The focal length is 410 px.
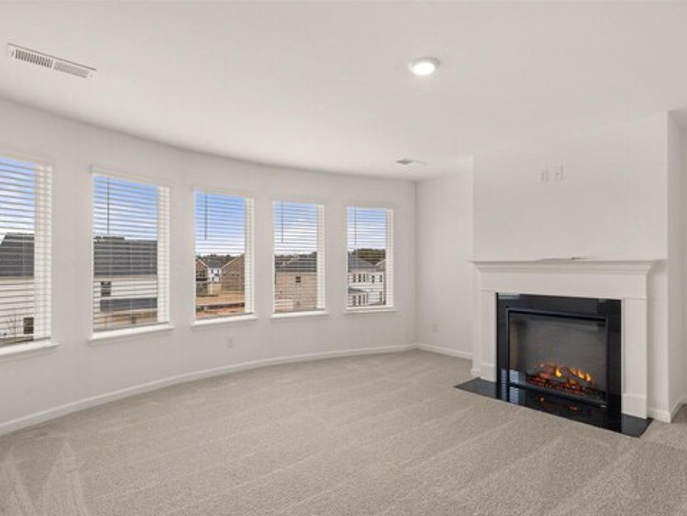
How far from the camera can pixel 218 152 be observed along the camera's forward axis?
15.6 feet

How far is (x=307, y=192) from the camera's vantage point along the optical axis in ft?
18.4

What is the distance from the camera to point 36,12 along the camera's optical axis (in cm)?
218

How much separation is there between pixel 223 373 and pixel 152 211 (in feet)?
6.65

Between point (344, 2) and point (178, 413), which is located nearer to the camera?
point (344, 2)

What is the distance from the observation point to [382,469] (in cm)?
266

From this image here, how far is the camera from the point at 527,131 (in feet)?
12.5

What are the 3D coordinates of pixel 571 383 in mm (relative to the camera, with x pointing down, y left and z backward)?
(1202, -2195, -3876)

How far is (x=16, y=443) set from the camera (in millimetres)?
3150

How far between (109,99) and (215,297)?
244 centimetres

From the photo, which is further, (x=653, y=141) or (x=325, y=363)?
(x=325, y=363)

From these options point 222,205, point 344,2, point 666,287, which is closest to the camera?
point 344,2

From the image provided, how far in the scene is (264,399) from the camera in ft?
13.3

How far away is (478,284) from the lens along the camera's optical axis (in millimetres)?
4717

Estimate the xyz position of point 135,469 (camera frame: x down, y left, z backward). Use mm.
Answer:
(1367, 1341, -2740)

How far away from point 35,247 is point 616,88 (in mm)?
4741

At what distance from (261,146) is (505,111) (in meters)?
2.49

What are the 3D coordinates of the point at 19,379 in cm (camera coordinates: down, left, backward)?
(97, 259, -343)

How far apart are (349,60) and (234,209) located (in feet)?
9.77

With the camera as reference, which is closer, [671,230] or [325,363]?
[671,230]

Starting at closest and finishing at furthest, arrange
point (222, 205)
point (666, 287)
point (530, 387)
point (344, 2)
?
point (344, 2)
point (666, 287)
point (530, 387)
point (222, 205)

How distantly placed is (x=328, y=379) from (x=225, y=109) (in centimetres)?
298

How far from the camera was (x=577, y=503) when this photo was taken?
2.23m
